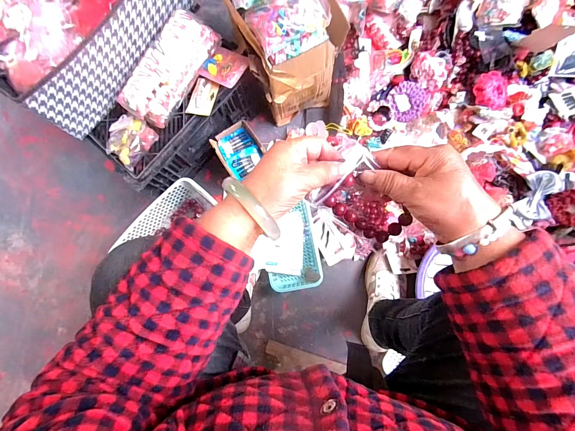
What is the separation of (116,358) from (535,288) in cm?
32.8

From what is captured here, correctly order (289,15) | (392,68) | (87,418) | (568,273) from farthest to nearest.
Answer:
1. (392,68)
2. (289,15)
3. (568,273)
4. (87,418)

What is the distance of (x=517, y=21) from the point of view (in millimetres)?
750

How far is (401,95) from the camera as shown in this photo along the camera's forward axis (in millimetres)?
795

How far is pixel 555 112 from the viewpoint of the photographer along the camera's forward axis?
0.752 metres

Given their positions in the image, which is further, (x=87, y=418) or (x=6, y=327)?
(x=6, y=327)

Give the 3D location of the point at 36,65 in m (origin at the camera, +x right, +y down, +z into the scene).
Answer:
(-0.445, -0.264, 0.502)

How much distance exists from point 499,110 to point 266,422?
859 millimetres

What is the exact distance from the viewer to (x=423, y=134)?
773 mm

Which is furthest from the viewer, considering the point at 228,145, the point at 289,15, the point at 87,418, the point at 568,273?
the point at 228,145

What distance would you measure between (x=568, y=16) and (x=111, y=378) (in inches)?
47.65

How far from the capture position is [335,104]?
789mm

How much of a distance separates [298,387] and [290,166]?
0.639 feet

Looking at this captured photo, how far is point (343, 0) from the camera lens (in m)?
0.798

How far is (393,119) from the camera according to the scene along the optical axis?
803mm

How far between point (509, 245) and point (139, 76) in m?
0.656

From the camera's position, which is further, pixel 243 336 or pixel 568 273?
pixel 243 336

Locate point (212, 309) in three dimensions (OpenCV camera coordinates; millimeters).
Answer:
(-69, 85, 260)

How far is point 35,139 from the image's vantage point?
0.888 metres

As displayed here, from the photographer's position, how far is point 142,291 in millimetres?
244

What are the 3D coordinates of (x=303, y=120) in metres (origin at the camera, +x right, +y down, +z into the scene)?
(0.043, -0.264, 0.823)

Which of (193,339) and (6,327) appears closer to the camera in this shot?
(193,339)

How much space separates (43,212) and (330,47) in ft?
3.003
